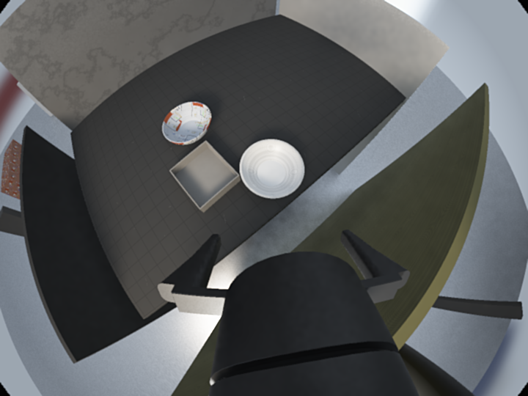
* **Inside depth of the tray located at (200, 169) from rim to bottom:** 3 cm
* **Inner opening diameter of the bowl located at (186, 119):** 13 cm
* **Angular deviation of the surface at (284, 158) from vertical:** 52°
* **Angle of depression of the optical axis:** 74°
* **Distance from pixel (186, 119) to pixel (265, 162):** 27 cm
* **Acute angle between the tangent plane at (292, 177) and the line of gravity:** 50°
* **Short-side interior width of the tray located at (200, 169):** 11 cm
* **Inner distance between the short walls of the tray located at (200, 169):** 13 cm
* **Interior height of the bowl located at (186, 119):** 5 cm
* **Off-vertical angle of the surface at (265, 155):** 53°
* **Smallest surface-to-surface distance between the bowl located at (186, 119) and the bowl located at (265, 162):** 12 cm
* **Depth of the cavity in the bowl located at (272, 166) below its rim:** 4 cm
